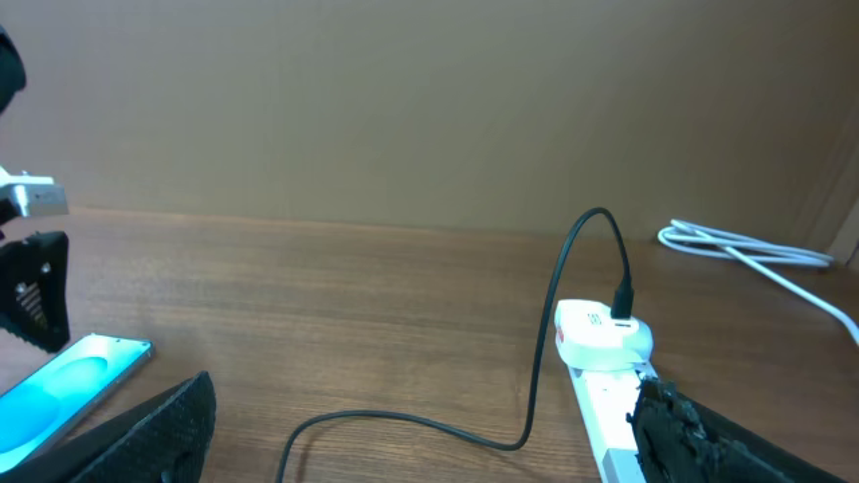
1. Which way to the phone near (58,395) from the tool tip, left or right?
left
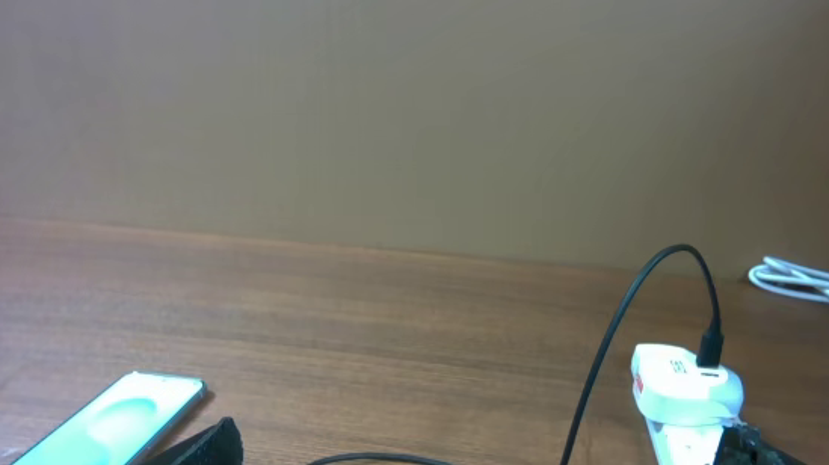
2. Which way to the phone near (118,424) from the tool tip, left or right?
left
